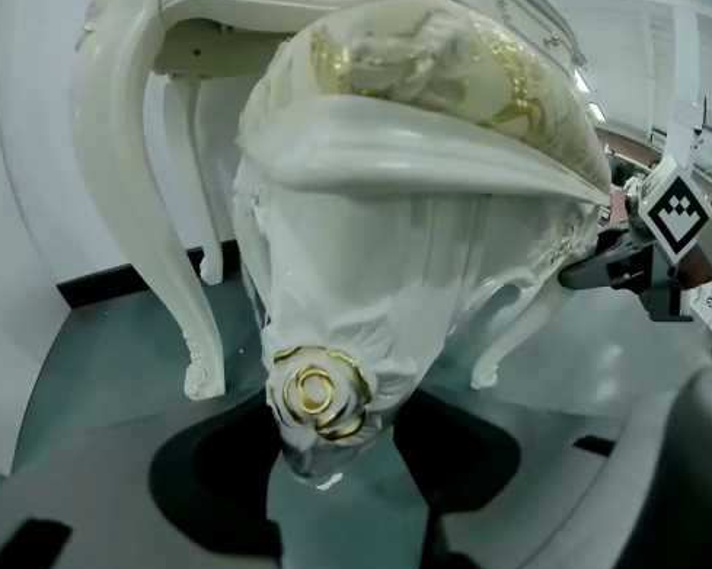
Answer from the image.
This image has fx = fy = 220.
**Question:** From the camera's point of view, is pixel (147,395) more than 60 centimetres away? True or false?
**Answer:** False

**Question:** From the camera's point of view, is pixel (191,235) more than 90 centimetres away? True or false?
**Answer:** False

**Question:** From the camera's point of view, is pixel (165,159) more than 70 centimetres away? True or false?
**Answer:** False

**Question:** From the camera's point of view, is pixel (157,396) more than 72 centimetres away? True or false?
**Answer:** False

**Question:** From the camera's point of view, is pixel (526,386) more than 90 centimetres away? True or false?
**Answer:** False

